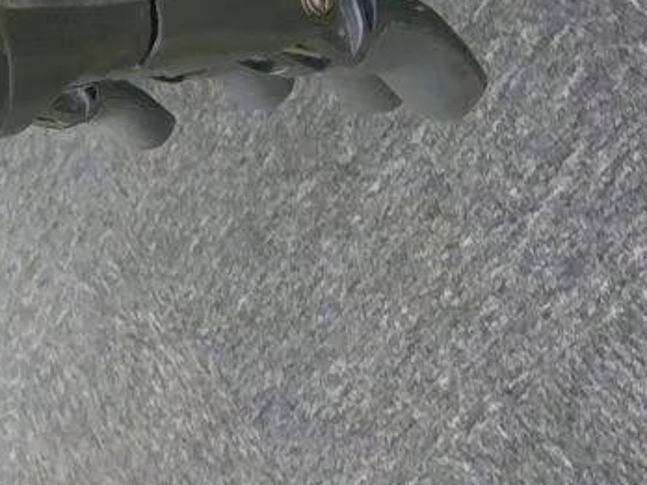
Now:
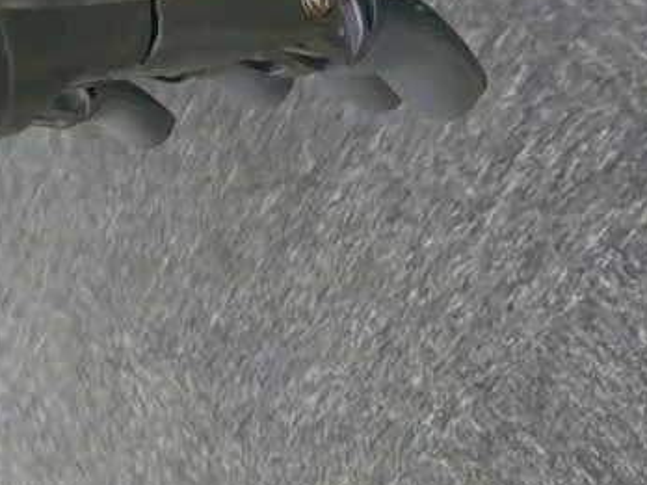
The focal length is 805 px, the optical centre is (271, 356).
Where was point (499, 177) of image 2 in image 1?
[545, 180]
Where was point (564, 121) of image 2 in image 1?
[617, 127]
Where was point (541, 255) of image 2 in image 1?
[583, 264]
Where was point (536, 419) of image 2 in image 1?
[565, 430]
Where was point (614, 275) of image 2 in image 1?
out of view
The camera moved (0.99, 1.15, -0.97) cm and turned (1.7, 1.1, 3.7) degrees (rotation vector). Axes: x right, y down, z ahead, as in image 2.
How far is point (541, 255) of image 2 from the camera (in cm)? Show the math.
Match in image 1: (583, 264)
Lens distortion: small
With the camera's turn undone = (583, 264) rotated by (-1.7, -1.1, -3.7) degrees = (559, 269)
Disparity in x = 559 - 541 = 18 px
Pixels from centre = 559 - 271 = 288 px
Depth = (focal length * move right - pixels from centre * move ahead) / disparity = (805 * 0.99 - 288 * (-0.97)) / 18 = (796.95 - (-279.36)) / 18 = 1076.31 / 18 = 59.8 cm
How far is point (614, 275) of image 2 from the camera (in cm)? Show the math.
Match in image 1: out of view, so can't triangulate
Estimated depth ~ 55.9 cm
